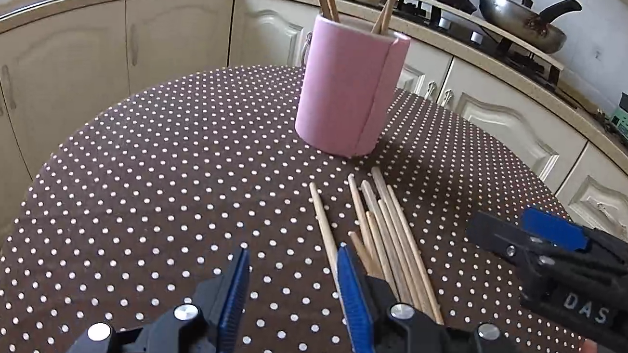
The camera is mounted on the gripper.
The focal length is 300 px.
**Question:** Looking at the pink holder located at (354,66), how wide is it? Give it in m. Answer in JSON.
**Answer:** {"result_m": 0.077}

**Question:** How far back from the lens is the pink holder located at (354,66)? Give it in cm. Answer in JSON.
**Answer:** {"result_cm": 20.9}

